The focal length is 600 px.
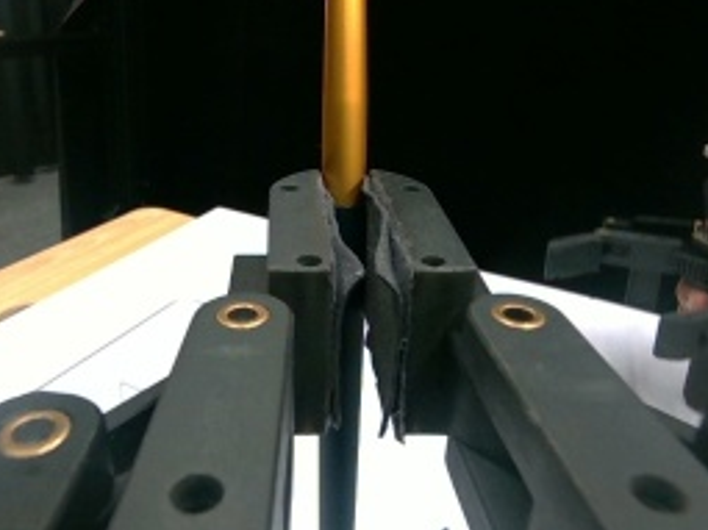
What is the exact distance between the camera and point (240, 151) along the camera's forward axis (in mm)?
1326

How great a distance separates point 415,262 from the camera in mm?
82

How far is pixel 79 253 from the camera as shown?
1.824ft

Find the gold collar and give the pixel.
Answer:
[345, 90]

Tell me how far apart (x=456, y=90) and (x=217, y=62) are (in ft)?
1.725

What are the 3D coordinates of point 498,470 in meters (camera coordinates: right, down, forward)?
(0.018, 0.026, 0.078)

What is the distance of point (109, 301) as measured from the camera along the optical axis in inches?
17.95

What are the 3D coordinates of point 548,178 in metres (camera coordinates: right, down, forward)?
(0.336, -0.151, 1.079)

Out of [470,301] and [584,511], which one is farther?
[470,301]

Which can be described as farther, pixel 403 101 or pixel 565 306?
pixel 403 101

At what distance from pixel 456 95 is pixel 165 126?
694 mm

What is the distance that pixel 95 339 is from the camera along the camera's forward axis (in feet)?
1.333

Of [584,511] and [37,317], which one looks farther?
[37,317]

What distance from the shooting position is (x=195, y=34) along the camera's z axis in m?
1.273

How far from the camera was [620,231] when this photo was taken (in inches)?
15.85

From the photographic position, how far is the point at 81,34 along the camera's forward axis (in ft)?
4.223

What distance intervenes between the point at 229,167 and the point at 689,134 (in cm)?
89.0
